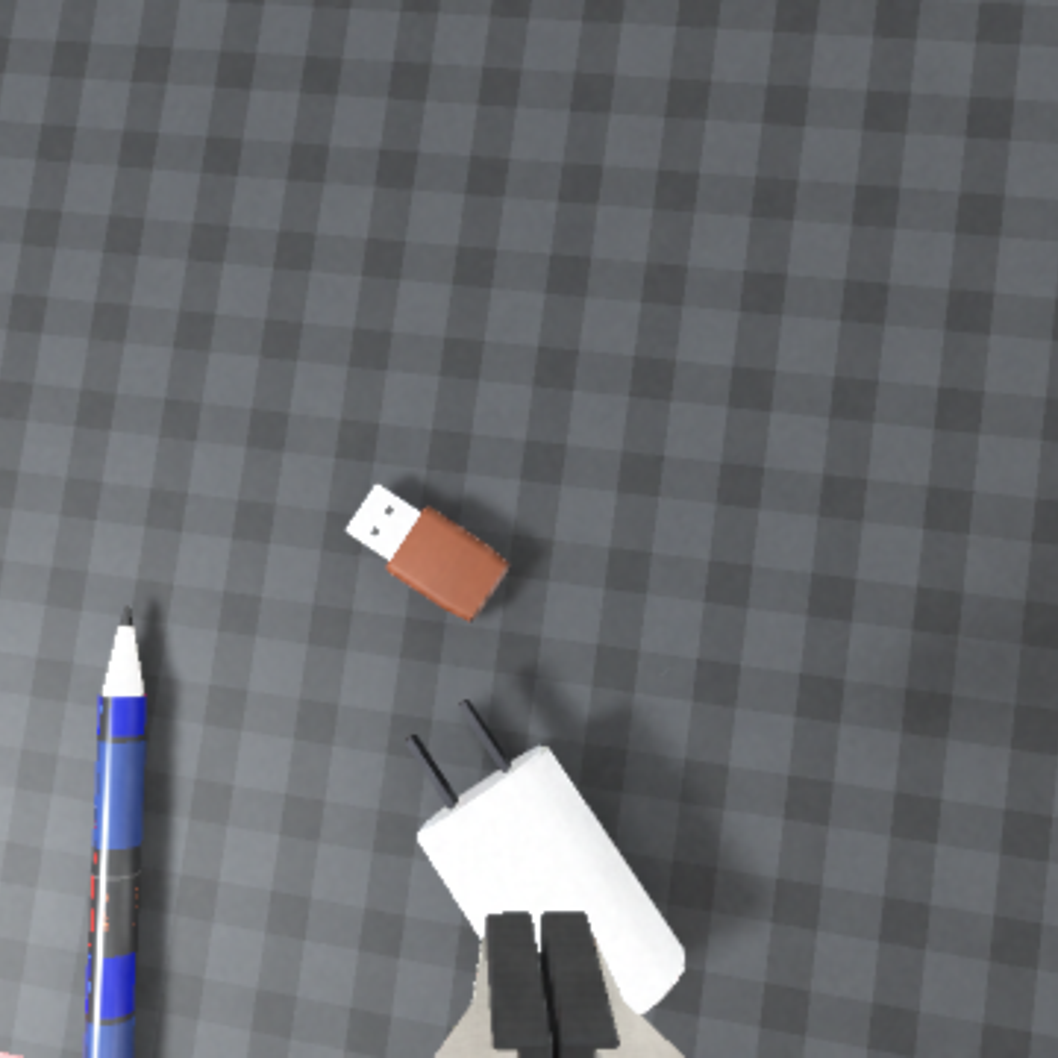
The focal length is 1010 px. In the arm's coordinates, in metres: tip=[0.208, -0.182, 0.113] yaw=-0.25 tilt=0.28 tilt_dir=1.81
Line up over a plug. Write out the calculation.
Plug: at (545, 862)
Where the gripper would land: (550, 860)
Gap right in the image: about -0.002 m
Gap up in the image: about 0.000 m
Image right, in the arm's axes = (cos(yaw), sin(yaw)) = (cos(-0.25), sin(-0.25)) = (0.969, -0.247)
Image up, in the arm's axes = (-sin(yaw), cos(yaw)) = (0.247, 0.969)
Move = gap right * image right + gap up * image up = -0.002 * (0.969, -0.247) + 0.000 * (0.247, 0.969) = (-0.002, 0.000) m
Goal = tip + move = (0.208, -0.182) + (-0.002, 0.000) = (0.206, -0.182) m
Distance to move = sqrt((-0.002)^2 + 0.000^2) = 0.002 m
Lined up already (within 0.02 m)? 0.002 < 0.02, so yes
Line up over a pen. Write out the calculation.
Pen: at (116, 853)
Where the gripper would land: (550, 860)
Gap right in the image: about -0.092 m
Gap up in the image: about -0.004 m
Image right, in the arm's axes = (cos(yaw), sin(yaw)) = (cos(-0.25), sin(-0.25)) = (0.969, -0.247)
Image up, in the arm's axes = (-sin(yaw), cos(yaw)) = (0.247, 0.969)
Move = gap right * image right + gap up * image up = -0.092 * (0.969, -0.247) + (-0.004) * (0.247, 0.969) = (-0.090, 0.019) m
Goal = tip + move = (0.208, -0.182) + (-0.090, 0.019) = (0.118, -0.163) m
Distance to move = sqrt((-0.090)^2 + 0.019^2) = 0.092 m
Lined up already (within 0.02 m)? 0.092 >= 0.02, so no
